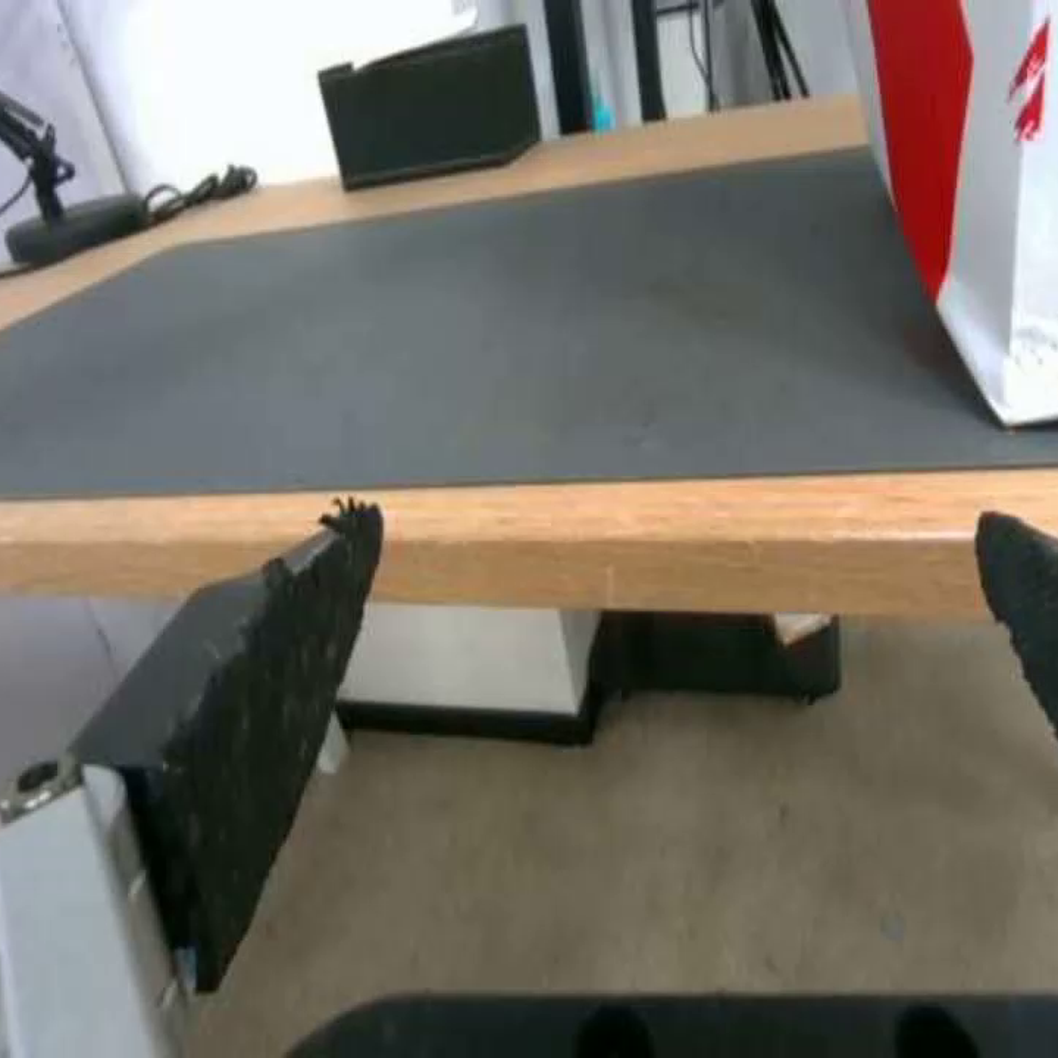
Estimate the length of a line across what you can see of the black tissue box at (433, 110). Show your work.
Real size ≈ 22.0 cm
Endpoints: (332, 134), (534, 88)
Apparent size = √((534 − 332)² + (134 − 88)²) = 207 px
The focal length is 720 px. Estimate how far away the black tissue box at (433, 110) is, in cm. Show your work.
Distance from the camera = focal length × real size / apparent size = 720 × 22.0 / 207 = 76.5 cm
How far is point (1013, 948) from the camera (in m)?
0.97
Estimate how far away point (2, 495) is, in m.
0.36
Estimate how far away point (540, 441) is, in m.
0.29
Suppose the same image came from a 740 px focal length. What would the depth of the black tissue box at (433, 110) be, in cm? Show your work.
Distance from the camera = focal length × real size / apparent size = 740 × 22.0 / 207 = 78.6 cm
